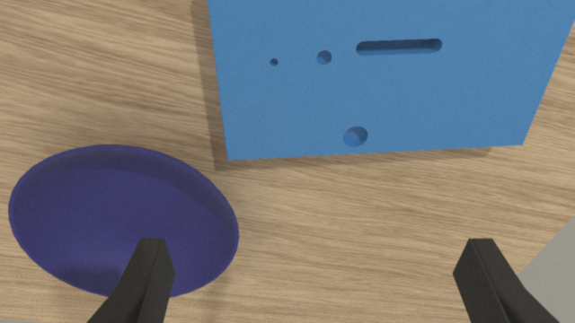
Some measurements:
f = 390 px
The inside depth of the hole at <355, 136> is 7 millimeters.
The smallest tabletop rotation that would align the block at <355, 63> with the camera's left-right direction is 1°.
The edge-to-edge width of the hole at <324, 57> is 9 millimeters.
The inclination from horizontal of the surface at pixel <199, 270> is 55°.
